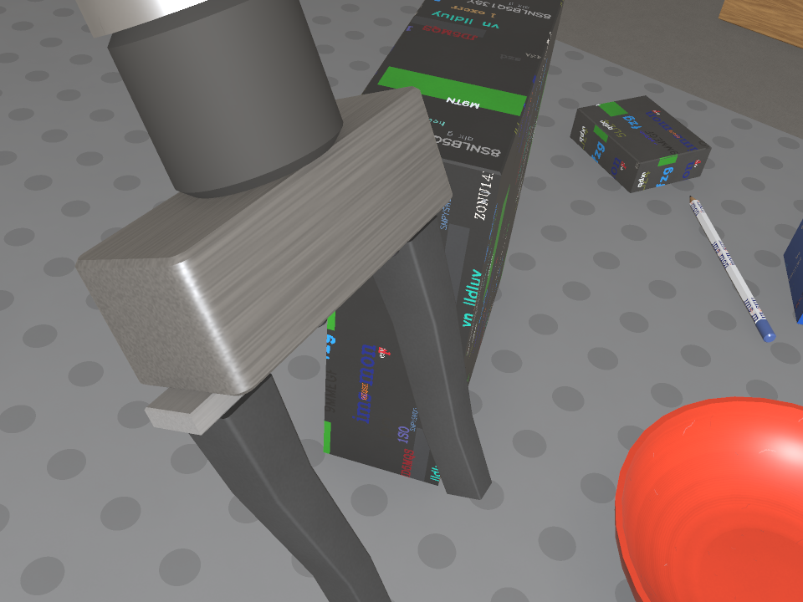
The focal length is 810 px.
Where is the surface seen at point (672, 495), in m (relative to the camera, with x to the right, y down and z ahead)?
(0.134, 0.096, 0.403)

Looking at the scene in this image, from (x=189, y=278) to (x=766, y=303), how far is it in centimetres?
46.7

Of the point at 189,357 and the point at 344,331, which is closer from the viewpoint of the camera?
the point at 189,357

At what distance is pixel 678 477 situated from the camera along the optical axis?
1.338ft

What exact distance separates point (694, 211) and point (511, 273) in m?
0.162

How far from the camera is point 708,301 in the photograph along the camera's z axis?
0.531 m

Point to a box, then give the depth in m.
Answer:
(639,143), 0.613 m

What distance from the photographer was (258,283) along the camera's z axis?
176mm

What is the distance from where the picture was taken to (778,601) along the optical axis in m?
0.376

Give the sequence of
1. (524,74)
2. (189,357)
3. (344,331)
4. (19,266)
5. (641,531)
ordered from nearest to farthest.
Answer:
(189,357) → (524,74) → (344,331) → (641,531) → (19,266)

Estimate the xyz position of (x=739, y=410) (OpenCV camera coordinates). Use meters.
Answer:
(0.171, 0.055, 0.413)

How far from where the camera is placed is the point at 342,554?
218 mm

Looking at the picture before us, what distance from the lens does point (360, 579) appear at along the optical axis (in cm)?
22.4

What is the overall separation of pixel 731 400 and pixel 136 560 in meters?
0.297

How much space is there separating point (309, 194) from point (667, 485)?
0.946ft

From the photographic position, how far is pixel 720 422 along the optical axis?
0.414m

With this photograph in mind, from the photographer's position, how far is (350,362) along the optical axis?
366 mm

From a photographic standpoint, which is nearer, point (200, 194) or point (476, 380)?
point (200, 194)
